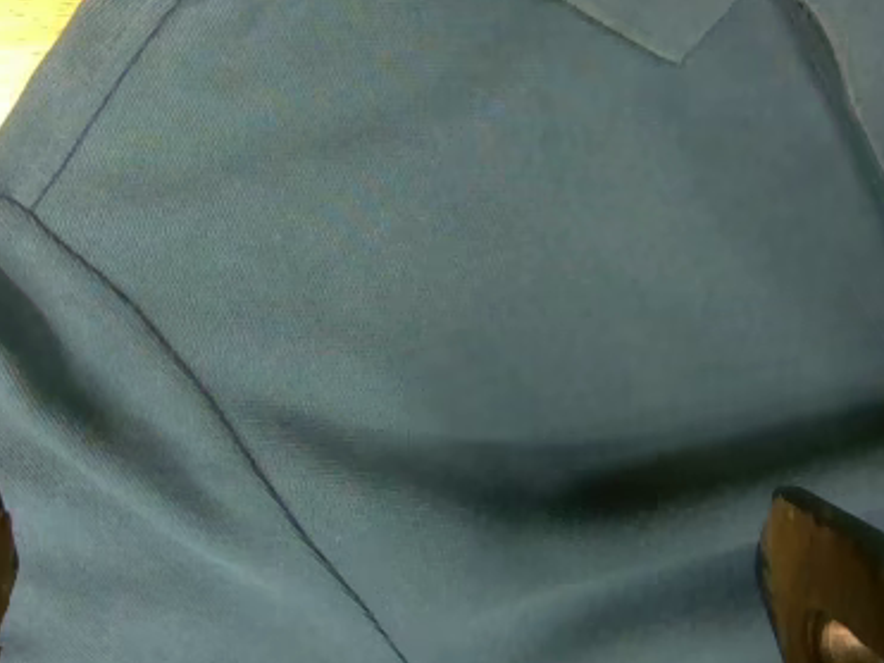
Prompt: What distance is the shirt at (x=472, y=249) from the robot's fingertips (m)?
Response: 0.119 meters

